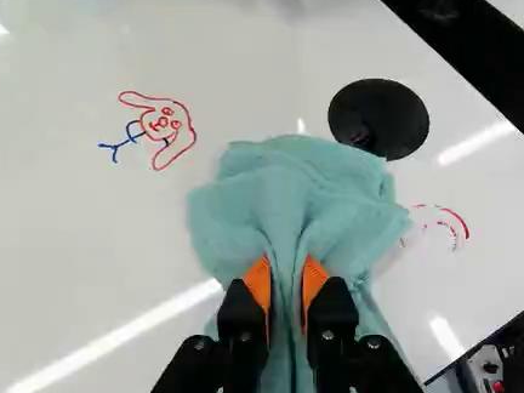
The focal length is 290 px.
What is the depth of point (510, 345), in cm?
74.0
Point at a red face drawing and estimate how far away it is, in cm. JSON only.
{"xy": [161, 126], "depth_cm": 26.5}
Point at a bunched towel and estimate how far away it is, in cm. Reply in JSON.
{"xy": [296, 191], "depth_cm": 19.9}
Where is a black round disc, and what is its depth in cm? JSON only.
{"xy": [379, 118], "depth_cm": 25.8}
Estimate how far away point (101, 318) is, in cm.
20.8
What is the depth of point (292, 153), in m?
0.233
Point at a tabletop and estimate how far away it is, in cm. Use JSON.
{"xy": [41, 258], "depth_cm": 22.5}
